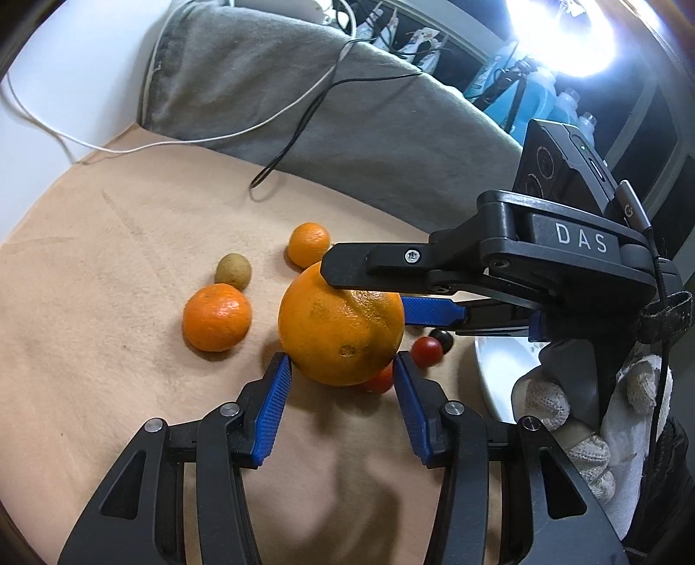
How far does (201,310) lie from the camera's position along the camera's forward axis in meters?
0.124

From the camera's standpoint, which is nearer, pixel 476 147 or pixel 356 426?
pixel 356 426

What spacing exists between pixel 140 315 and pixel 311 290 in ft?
0.362

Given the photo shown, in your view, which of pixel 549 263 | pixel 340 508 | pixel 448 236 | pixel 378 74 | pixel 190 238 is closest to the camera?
pixel 549 263

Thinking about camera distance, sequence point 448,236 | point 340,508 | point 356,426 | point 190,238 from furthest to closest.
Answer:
point 190,238
point 356,426
point 340,508
point 448,236

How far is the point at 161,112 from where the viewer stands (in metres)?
0.226

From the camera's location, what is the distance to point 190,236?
182 millimetres

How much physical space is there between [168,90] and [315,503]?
41.5 cm

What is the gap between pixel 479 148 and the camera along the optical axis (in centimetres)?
26.8

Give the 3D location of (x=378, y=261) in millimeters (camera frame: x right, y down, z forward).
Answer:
(13, -10, 95)

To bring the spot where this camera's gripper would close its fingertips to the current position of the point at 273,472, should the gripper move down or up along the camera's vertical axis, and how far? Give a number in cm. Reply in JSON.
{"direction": "down", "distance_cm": 5.7}

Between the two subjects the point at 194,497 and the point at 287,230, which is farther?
the point at 287,230

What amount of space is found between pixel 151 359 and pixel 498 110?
67.6 centimetres

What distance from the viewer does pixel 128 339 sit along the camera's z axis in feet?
0.376

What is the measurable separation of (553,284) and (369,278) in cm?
6.7

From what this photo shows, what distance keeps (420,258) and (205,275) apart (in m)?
0.145

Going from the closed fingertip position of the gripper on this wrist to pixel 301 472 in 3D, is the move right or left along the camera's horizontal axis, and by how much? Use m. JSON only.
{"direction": "left", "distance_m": 0.021}

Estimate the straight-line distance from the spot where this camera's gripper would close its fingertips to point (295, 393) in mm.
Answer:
40

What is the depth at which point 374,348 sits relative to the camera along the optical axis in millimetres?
111

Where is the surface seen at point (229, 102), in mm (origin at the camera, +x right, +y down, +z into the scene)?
(-132, -218, 235)

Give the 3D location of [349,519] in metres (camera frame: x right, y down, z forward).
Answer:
(0.004, 0.123, 0.104)

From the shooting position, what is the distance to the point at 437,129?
0.258 meters

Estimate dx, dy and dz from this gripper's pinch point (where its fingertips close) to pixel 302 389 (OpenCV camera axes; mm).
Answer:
(-23, 24, 18)

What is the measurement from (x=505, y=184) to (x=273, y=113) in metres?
0.312

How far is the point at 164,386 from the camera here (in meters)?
0.111

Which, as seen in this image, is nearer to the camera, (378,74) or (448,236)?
(448,236)

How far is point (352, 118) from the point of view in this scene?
10.19 inches
